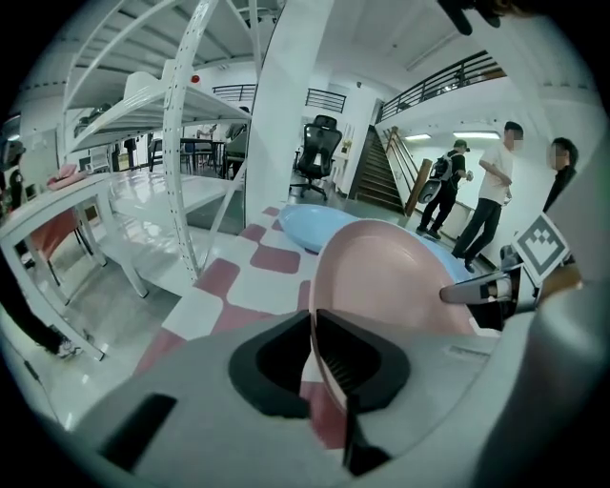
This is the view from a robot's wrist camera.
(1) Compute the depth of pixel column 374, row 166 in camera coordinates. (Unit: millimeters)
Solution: Its depth is about 3424 millimeters.
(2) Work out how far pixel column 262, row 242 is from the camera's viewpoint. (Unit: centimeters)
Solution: Estimated at 27.8 centimeters.
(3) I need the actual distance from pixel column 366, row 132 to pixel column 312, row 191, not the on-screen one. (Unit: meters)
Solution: Looks like 1.461 meters.
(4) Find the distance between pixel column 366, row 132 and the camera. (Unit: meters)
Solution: I'd estimate 2.069 meters.
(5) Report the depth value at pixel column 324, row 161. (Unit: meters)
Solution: Somewhere near 1.876 meters.
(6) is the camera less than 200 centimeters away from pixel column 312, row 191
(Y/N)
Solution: N.
